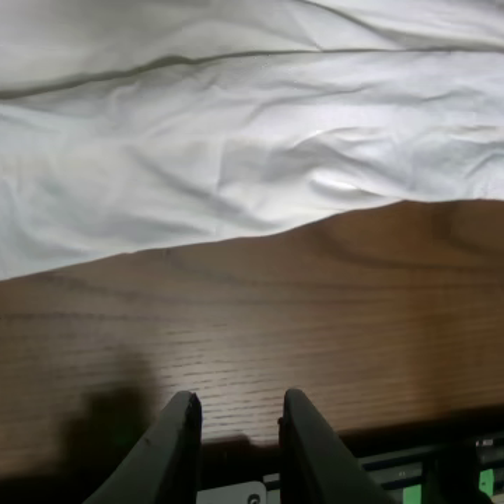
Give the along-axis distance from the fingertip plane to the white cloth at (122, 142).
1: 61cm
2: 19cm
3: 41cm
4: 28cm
2
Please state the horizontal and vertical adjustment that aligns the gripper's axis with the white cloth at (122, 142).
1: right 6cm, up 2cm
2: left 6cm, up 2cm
2
